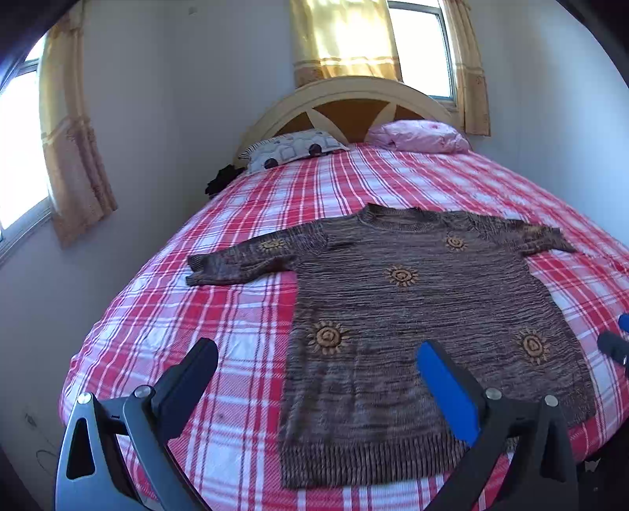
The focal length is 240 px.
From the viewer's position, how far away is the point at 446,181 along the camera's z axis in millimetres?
722

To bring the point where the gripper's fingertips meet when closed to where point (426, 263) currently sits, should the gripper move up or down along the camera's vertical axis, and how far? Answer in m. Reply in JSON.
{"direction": "up", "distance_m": 0.047}

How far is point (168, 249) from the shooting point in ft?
1.885

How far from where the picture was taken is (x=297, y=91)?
133.2cm

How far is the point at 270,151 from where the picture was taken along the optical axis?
46.74 inches

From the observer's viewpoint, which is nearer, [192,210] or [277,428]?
[277,428]

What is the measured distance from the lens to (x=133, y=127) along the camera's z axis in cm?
102.3

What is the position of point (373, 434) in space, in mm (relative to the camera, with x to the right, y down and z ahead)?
(48, 136, 166)

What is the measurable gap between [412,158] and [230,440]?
1229 mm

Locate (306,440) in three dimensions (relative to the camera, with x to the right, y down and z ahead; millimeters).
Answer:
(-8, 144, 170)

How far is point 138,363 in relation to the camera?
0.864 ft

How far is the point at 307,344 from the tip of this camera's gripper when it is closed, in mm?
137

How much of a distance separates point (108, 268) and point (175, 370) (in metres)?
1.333

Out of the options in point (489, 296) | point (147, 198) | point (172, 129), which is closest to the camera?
point (489, 296)

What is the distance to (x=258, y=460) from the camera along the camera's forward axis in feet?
0.543

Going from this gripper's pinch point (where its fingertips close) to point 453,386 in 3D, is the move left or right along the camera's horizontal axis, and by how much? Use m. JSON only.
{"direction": "right", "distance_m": 0.050}

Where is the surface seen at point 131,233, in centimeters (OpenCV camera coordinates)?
(-107.9, -21.9, 111.0)

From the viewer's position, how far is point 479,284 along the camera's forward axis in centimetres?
28.9

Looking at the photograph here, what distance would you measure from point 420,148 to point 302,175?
2.319 feet

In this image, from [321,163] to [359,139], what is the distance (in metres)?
0.649

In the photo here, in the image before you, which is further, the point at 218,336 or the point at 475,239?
the point at 475,239

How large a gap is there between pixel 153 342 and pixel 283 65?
1.841m

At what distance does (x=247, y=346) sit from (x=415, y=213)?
17.13 inches

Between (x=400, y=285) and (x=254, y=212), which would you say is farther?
(x=254, y=212)

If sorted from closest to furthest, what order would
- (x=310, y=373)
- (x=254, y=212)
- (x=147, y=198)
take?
1. (x=310, y=373)
2. (x=254, y=212)
3. (x=147, y=198)

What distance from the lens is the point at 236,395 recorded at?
22.2 cm

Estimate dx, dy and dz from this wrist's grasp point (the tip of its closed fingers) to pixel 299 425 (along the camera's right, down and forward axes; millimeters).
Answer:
(-14, 101, 53)
